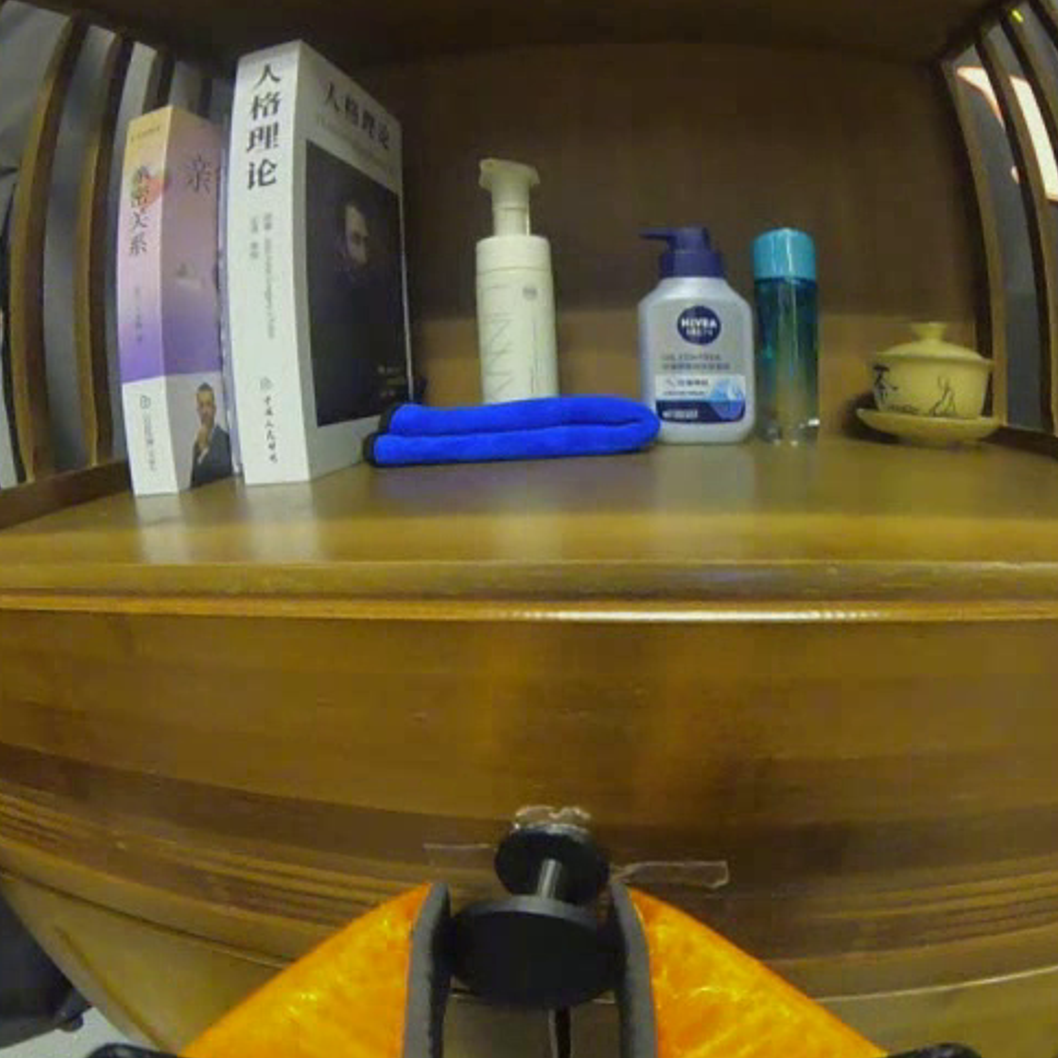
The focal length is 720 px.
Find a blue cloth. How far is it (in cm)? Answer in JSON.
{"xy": [571, 425], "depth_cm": 32.3}
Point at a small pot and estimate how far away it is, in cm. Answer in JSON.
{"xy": [930, 374], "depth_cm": 33.0}
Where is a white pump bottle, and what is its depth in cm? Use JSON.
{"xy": [512, 254], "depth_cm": 34.2}
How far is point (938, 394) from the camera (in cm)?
33.2
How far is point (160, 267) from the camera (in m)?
0.268
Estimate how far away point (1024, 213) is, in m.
0.318
